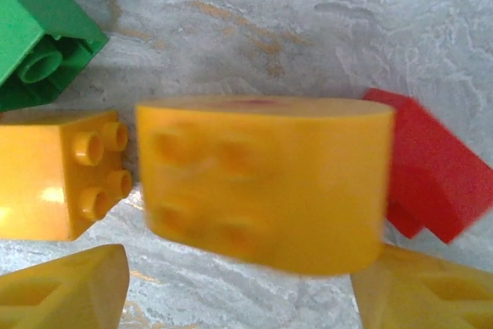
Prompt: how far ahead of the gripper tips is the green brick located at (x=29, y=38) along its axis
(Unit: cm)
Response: 1.1

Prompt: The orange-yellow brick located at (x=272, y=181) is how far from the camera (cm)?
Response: 6.2

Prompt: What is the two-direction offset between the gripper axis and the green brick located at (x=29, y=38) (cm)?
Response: left: 5.0; up: 5.9

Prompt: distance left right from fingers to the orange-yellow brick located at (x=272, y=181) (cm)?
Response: right: 0.6

